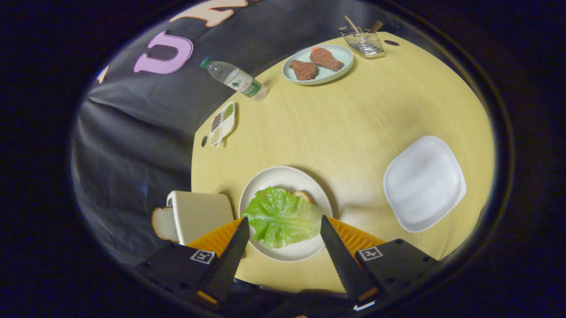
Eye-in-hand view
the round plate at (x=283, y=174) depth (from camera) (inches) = 11.1
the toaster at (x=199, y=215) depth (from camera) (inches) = 10.4
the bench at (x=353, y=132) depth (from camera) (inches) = 9.3
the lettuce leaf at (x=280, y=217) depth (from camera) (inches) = 9.2
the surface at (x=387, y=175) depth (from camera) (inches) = 7.2
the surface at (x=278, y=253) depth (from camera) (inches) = 9.6
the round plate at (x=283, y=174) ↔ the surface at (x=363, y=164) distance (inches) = 5.9
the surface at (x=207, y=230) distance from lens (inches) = 10.3
